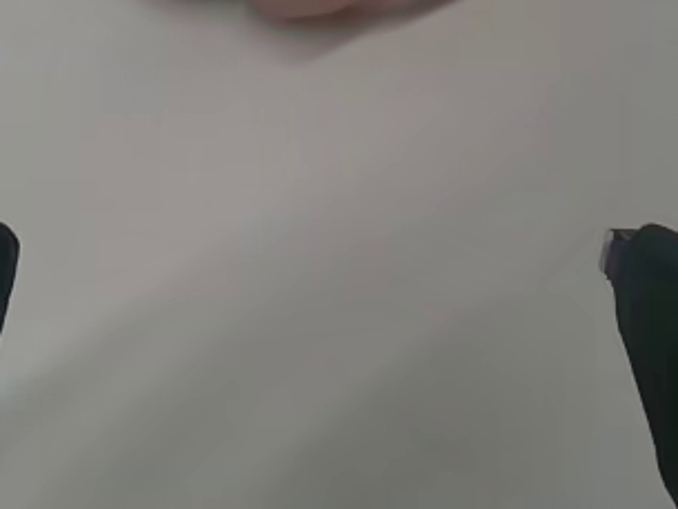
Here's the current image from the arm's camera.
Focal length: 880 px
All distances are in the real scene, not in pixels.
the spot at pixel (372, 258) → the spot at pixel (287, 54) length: 6.8 cm
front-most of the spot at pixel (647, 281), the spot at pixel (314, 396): The spot at pixel (647, 281)
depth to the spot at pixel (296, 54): 23.9 cm
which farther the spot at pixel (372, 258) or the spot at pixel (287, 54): The spot at pixel (287, 54)
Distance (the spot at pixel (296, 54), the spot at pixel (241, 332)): 8.7 cm
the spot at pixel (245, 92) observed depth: 23.3 cm
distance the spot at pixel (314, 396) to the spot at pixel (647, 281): 9.7 cm
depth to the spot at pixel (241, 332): 19.3 cm
